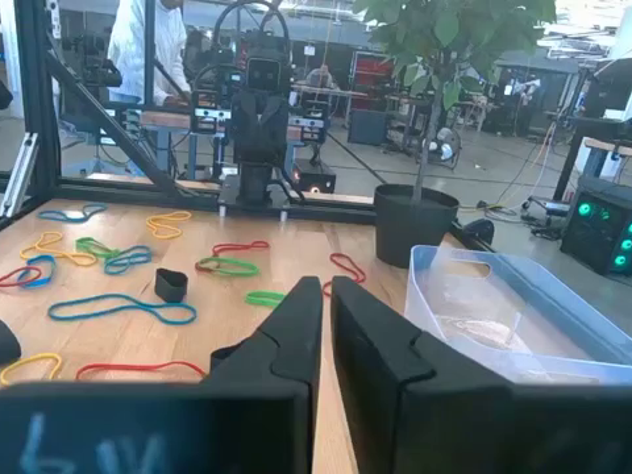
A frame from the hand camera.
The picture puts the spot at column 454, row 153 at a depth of 4.3 m.
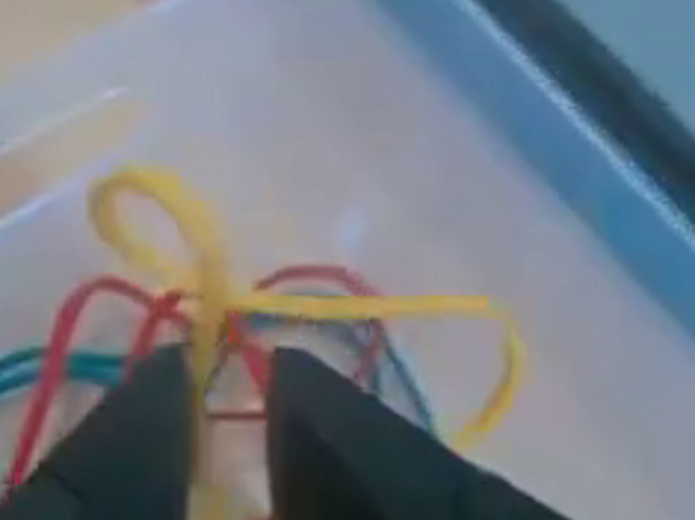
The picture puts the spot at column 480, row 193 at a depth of 0.2 m.
